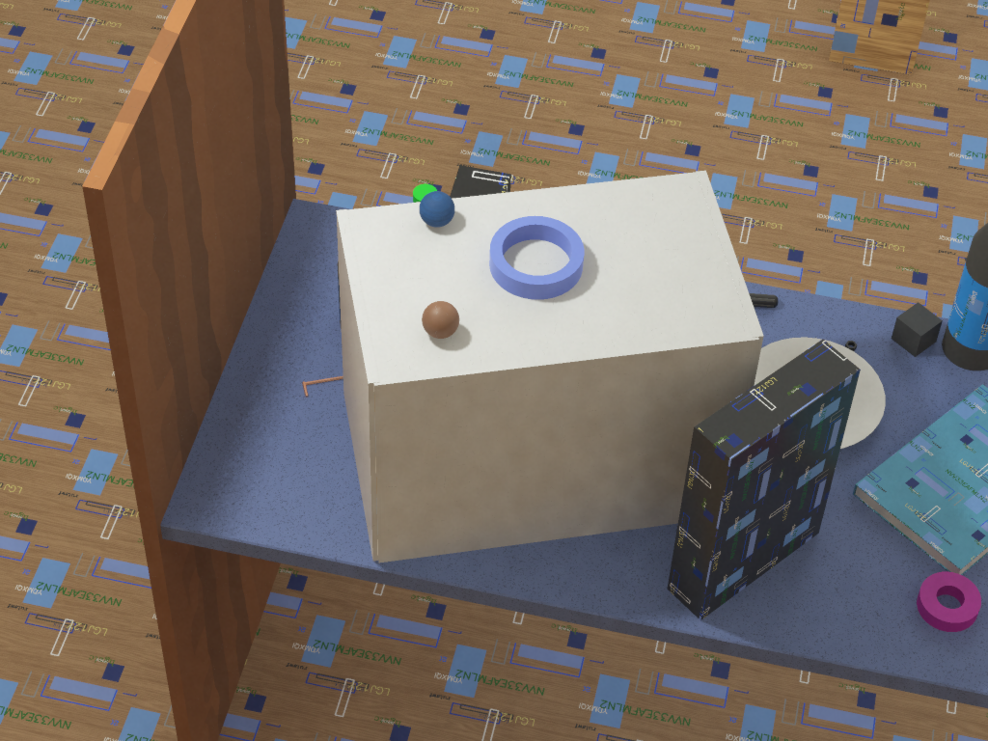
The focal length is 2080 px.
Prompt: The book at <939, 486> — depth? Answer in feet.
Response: 8.1 feet

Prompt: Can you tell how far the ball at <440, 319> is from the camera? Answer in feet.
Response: 7.1 feet

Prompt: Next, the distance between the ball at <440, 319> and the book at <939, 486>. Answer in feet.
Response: 2.2 feet

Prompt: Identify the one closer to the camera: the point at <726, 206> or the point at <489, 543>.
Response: the point at <489, 543>

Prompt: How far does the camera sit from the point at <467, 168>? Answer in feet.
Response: 8.3 feet

